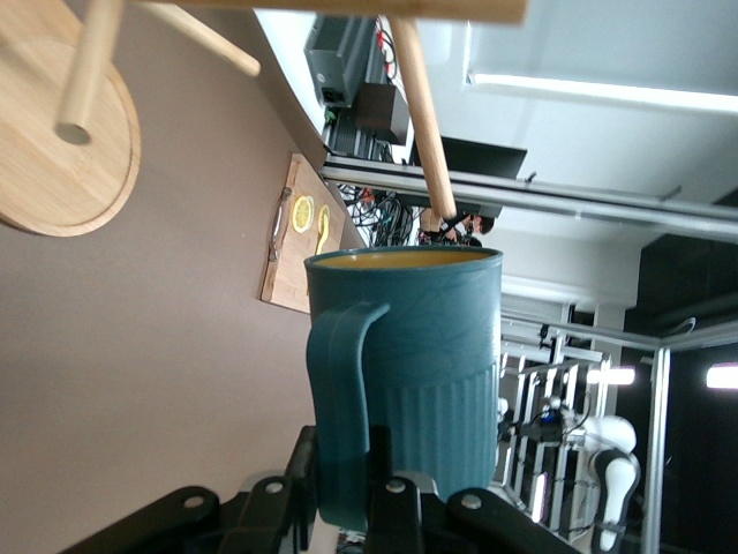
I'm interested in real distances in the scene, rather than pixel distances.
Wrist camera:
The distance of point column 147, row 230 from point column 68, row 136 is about 0.291 meters.
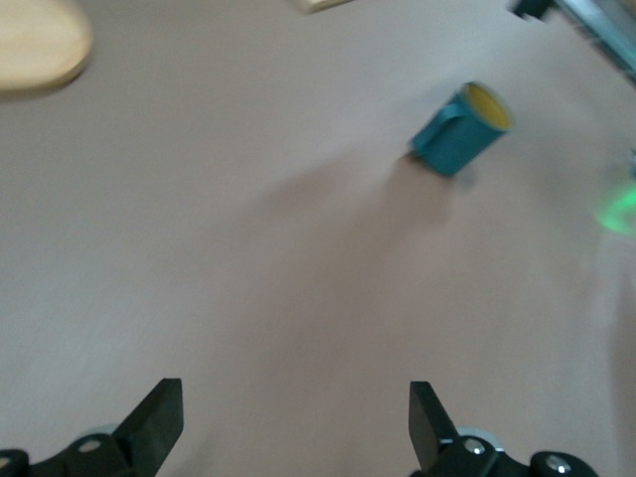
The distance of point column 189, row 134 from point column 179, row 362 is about 0.209 meters.
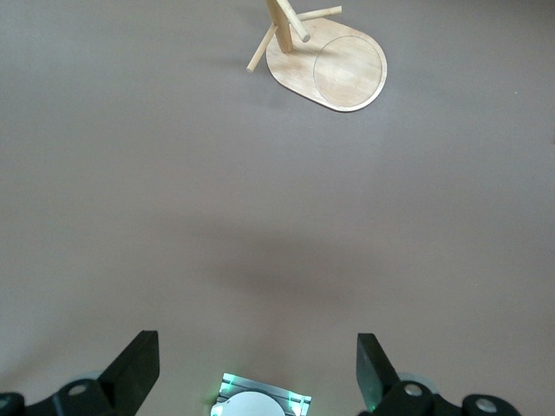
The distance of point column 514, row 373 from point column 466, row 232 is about 0.310 meters.
